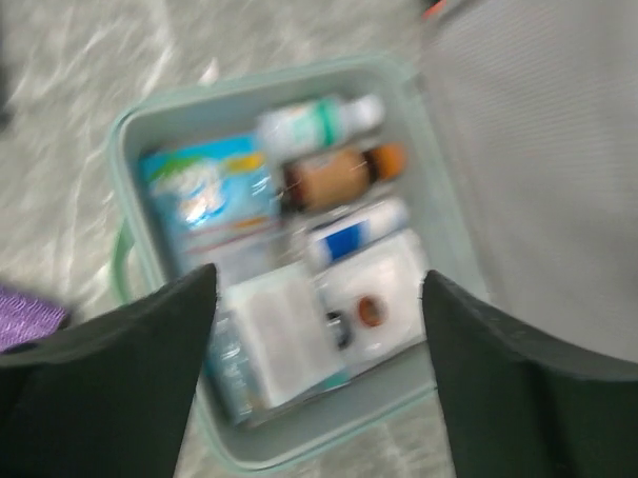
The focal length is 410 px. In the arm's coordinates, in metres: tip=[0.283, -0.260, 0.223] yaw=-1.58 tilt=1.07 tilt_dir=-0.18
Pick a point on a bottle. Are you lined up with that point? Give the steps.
Bottle: at (321, 182)
Spot straight below the gripper: (260, 286)
Gap right in the picture ≈ 0.043 m
Gap up in the picture ≈ 0.081 m
Picture right, in the arm's axes = (cos(yaw), sin(yaw)) = (cos(-1.58), sin(-1.58)) = (-0.009, -1.000)
Picture up, in the arm's axes = (-sin(yaw), cos(yaw)) = (1.000, -0.009)
Move = gap right × picture right + gap up × picture up = 0.043 × (-0.009, -1.000) + 0.081 × (1.000, -0.009) = (0.081, -0.044) m
New position = tip + move = (0.283, -0.260) + (0.081, -0.044) = (0.364, -0.304) m
Distance to move = √(0.081² + (-0.044)²) = 0.092 m
Lined up (within 0.02 m)? 0.092 ≥ 0.02, so no
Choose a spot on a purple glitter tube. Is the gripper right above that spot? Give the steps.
Purple glitter tube: at (28, 319)
Spot straight below the gripper: (260, 286)
Gap right in the picture ≈ -0.165 m
Gap up in the picture ≈ -0.027 m
Picture right, in the arm's axes = (cos(yaw), sin(yaw)) = (cos(-1.58), sin(-1.58)) = (-0.009, -1.000)
Picture up, in the arm's axes = (-sin(yaw), cos(yaw)) = (1.000, -0.009)
Move = gap right × picture right + gap up × picture up = -0.165 × (-0.009, -1.000) + (-0.027) × (1.000, -0.009) = (-0.026, 0.165) m
New position = tip + move = (0.283, -0.260) + (-0.026, 0.165) = (0.257, -0.095) m
Distance to move = √((-0.026)² + 0.165²) = 0.167 m
Lined up (within 0.02 m)? 0.167 ≥ 0.02, so no
